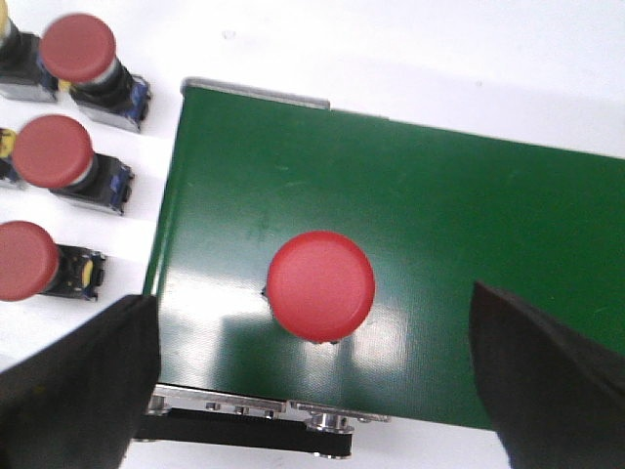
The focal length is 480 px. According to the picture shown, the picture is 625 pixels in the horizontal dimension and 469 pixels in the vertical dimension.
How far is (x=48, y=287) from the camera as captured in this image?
0.808 feet

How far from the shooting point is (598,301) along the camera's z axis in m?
0.246

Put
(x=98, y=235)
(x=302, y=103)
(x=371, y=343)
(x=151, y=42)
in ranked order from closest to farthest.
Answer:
(x=371, y=343)
(x=302, y=103)
(x=98, y=235)
(x=151, y=42)

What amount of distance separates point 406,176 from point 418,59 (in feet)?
0.430

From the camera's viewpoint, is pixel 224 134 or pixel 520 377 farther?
pixel 224 134

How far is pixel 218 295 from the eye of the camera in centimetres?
23.4

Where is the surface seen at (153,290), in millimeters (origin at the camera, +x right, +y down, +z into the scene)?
(-77, 38, 233)

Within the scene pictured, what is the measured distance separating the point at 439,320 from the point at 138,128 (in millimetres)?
217

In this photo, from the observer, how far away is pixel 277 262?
174 millimetres

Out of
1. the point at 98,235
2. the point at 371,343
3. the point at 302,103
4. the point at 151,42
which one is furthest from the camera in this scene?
the point at 151,42

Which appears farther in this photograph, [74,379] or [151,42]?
[151,42]

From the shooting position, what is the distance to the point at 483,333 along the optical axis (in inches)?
4.18

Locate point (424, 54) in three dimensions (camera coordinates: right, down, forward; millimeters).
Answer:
(80, -114, 346)

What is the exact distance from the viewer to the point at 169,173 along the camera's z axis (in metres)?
0.249

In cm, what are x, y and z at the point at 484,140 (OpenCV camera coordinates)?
(9.3, -3.9, 26.0)

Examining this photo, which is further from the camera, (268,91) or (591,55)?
(591,55)

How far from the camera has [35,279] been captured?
22.4 cm

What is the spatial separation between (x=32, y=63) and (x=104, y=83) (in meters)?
0.057

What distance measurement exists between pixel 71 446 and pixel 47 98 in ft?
0.945

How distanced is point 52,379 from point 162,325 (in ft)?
0.542

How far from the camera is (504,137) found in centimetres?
33.5

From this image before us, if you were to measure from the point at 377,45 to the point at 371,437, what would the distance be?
0.857 ft

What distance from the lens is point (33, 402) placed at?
6.5 centimetres
